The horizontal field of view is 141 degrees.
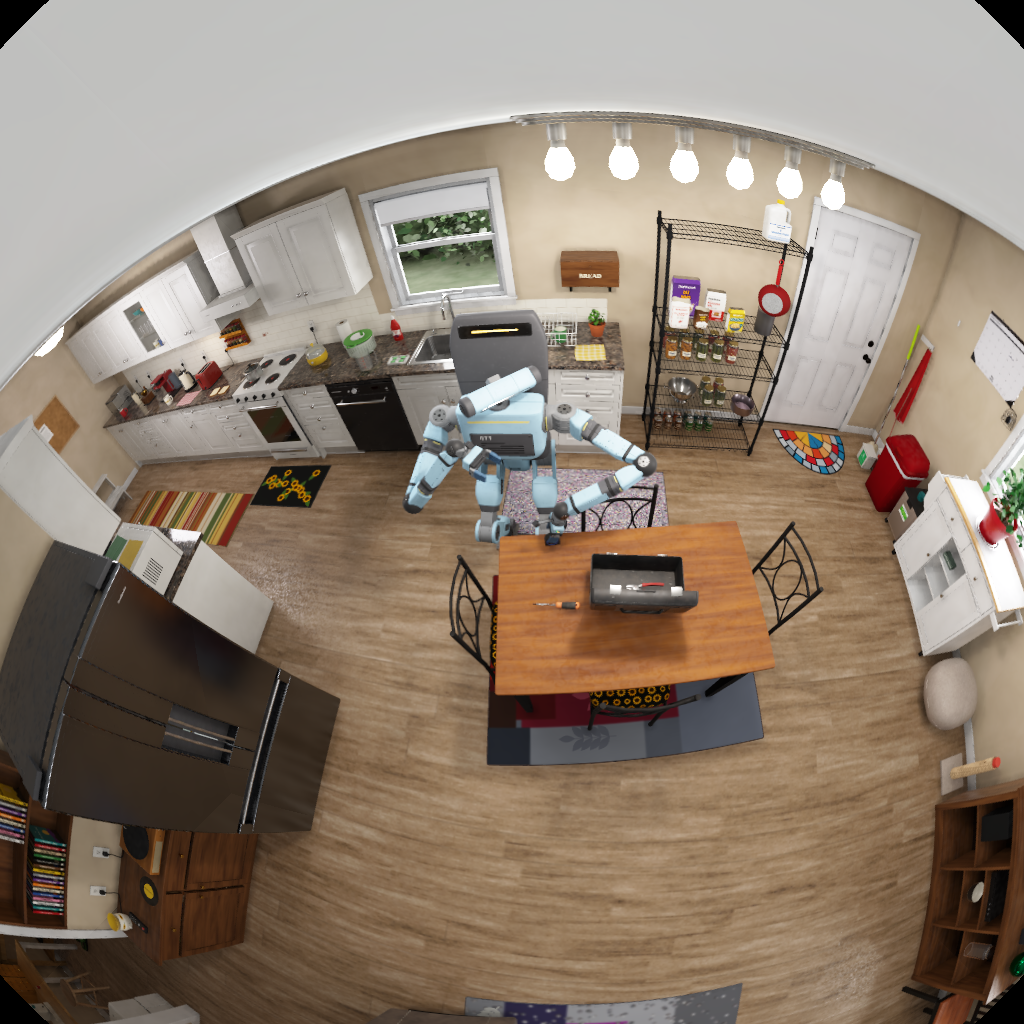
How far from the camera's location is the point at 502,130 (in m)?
1.778

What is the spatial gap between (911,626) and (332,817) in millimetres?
4116

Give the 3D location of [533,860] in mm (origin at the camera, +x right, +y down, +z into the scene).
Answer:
(113, 1838, 1654)

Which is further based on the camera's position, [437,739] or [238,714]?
[437,739]

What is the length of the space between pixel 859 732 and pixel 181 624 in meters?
3.560

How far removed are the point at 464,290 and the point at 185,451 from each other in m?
3.855

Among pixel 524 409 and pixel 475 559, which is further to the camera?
pixel 475 559

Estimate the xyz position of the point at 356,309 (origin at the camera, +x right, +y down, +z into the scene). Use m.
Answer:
(-1.277, -1.663, 2.978)

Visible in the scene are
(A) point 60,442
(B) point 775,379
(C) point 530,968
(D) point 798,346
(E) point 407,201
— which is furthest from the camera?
(A) point 60,442

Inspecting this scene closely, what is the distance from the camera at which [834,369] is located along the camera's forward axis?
2.666 m

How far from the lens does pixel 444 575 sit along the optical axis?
2789 mm

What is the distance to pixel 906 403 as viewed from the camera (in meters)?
2.418

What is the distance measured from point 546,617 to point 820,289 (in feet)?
9.950

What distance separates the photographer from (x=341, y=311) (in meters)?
2.998

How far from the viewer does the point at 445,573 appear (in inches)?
110.13

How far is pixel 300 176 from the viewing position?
2014 millimetres

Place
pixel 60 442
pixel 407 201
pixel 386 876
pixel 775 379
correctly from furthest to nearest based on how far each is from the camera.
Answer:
pixel 60 442
pixel 775 379
pixel 407 201
pixel 386 876

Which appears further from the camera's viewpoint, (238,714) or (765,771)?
(765,771)

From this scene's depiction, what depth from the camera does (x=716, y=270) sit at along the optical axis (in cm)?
231.7

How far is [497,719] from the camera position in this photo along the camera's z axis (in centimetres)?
216.7

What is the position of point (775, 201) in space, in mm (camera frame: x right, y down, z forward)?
(1713, -2018, 1781)

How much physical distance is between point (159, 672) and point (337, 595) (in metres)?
1.754

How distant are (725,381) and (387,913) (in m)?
4.450
